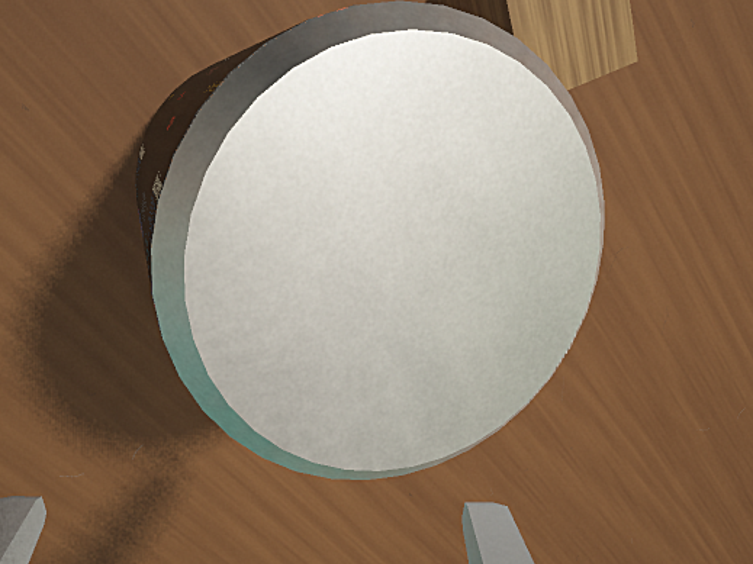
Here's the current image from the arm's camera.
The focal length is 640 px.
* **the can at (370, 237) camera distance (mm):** 91
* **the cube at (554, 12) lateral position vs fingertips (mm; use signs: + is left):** -70
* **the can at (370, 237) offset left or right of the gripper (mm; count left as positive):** -17
